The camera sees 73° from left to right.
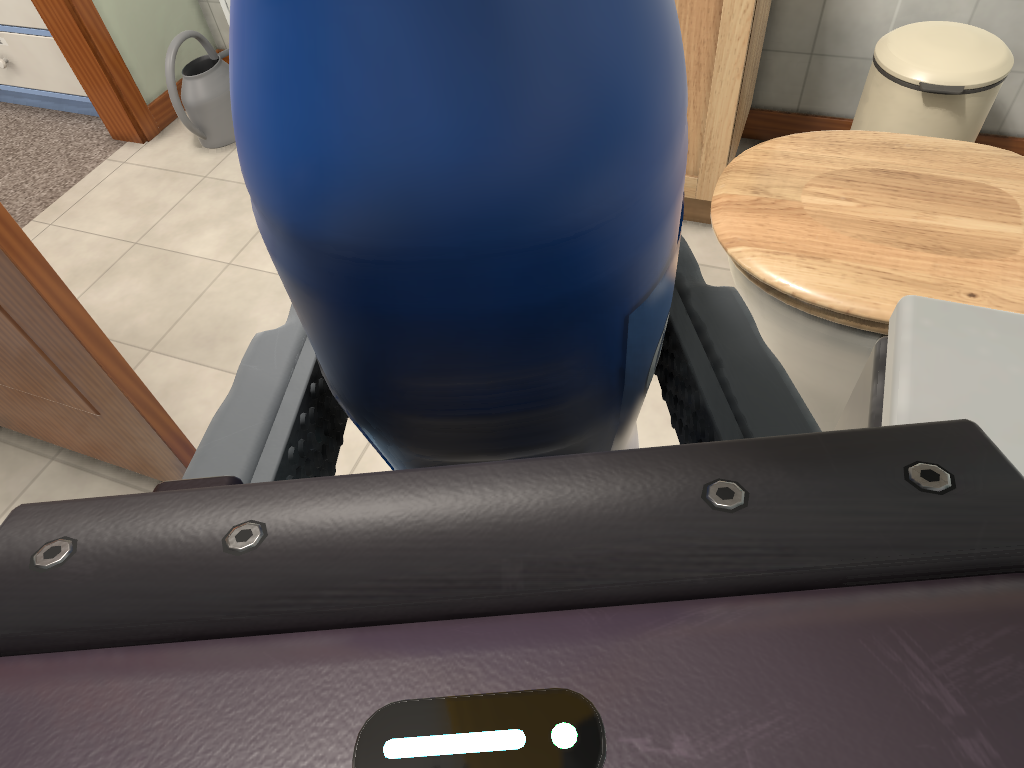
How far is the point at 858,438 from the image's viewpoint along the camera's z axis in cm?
7.6

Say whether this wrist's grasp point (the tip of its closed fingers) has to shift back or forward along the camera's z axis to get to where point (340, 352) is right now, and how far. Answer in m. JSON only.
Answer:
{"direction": "back", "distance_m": 0.071}

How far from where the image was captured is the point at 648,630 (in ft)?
0.19

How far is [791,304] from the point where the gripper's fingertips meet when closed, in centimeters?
83.3

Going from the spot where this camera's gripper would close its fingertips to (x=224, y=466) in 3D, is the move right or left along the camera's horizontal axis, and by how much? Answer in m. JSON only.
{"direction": "left", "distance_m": 0.039}

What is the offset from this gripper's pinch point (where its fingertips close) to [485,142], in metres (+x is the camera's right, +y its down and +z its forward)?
(0.001, -0.001, -0.092)

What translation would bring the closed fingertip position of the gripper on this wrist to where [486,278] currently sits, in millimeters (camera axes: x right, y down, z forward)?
(1, 12, -85)

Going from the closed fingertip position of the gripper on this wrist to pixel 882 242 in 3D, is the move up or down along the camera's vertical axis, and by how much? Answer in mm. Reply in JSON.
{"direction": "up", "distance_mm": 162}

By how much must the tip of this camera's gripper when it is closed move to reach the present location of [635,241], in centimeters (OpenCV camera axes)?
(1.8, 0.7, -8.0)

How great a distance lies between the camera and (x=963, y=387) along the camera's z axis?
0.29 m

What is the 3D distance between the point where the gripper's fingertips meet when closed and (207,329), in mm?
1583

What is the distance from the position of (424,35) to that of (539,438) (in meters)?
0.06

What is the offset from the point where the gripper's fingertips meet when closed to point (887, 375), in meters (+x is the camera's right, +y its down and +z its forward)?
(0.172, 0.020, 0.149)

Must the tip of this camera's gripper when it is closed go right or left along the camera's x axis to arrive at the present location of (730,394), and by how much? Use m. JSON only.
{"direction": "right", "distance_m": 0.036}

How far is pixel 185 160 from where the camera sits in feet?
6.71

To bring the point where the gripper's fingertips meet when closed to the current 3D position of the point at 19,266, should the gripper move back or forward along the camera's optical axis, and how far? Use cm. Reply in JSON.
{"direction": "forward", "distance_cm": 68.1}

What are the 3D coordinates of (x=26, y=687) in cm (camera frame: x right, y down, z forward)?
(-4.2, 2.6, 6.0)

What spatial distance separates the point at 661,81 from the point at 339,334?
1.91 inches

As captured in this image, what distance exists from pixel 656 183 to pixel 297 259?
4.3 centimetres

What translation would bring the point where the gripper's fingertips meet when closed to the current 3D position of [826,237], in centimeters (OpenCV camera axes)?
(42.3, -17.1, 76.2)
